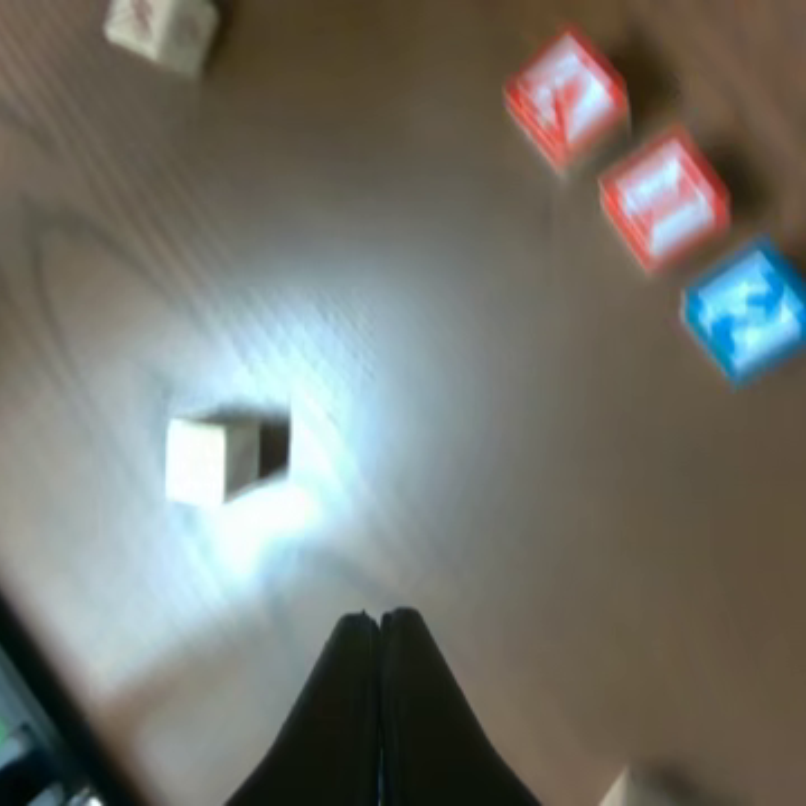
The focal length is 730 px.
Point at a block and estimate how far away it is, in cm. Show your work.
Pixel: (661, 191)
Edges: (634, 155), (697, 248)
Size in the image = √((697 - 634)² + (248 - 155)²) = 112 px
Physical size ≈ 3.6 cm
Depth = focal length × physical size / size in the image = 730 × 3.6 / 112 = 23.5 cm
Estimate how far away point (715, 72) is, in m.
0.248
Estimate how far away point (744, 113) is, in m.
0.247
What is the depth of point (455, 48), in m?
0.280
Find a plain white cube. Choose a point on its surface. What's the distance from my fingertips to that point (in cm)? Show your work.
Where the fingertips would meet: pixel (367, 666), depth ≈ 9.5 cm
Plain white cube: pixel (213, 446), depth ≈ 30.5 cm
Ahead = object depth - fingertip depth = 30.5 - 9.5 = 21.0 cm
Right of the fingertips ≈ -6.5 cm
Down from the fingertips ≈ -1.5 cm
Distance = √(ahead² + right² + down²) = √(21.0² + (-6.5)² + (-1.5)²) = 22.0 cm
